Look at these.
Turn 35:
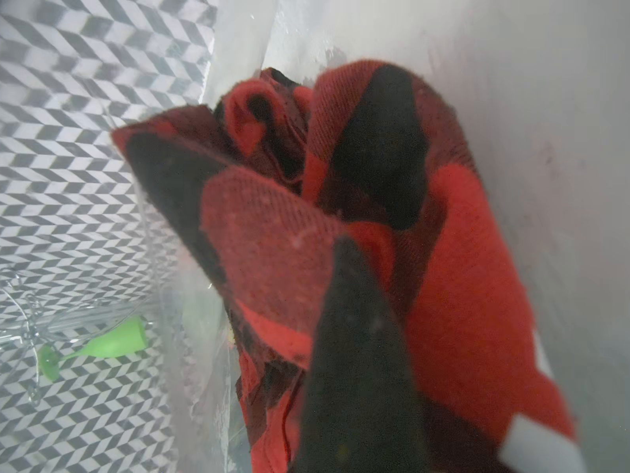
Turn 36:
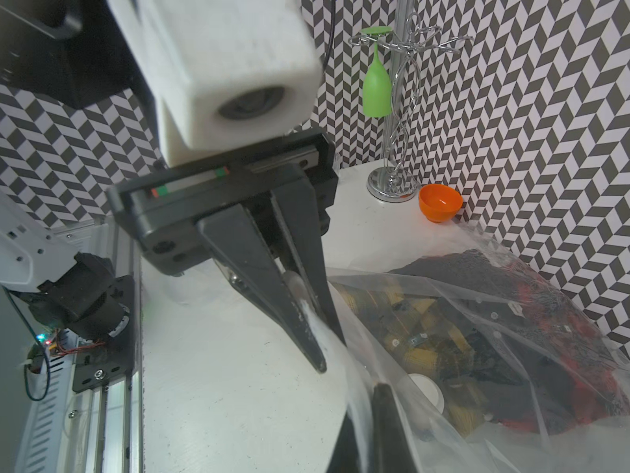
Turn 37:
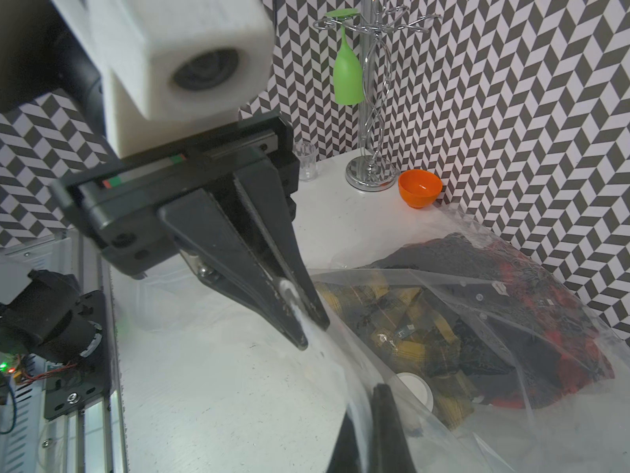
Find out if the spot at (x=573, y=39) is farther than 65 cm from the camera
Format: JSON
{"value": false}

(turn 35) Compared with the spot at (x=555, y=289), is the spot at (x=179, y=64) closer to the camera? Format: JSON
{"value": false}

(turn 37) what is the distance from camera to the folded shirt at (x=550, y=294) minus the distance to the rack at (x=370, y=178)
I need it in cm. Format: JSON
{"value_cm": -27.6}

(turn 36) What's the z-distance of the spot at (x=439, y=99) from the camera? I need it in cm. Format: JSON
{"value_cm": 59.3}

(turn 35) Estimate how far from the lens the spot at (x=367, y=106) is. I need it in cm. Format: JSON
{"value_cm": 7.1}

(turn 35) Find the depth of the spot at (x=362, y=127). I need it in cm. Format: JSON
{"value_cm": 7.3}

